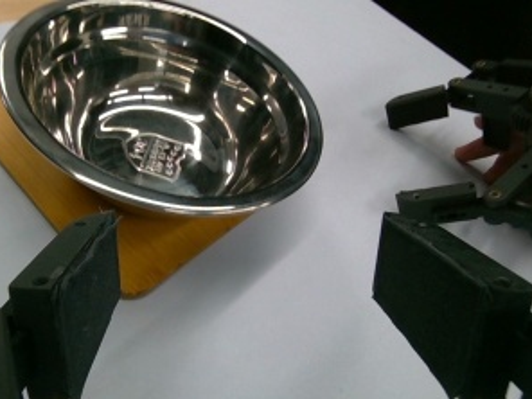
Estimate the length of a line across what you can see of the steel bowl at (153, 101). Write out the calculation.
Real size ≈ 13.1 cm
Edges: (2, 99), (316, 116)
Size in pixels = √((316 − 2)² + (116 − 99)²) = 314 px
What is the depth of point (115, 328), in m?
0.150
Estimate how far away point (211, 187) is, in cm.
19.9
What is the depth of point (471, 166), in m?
0.301
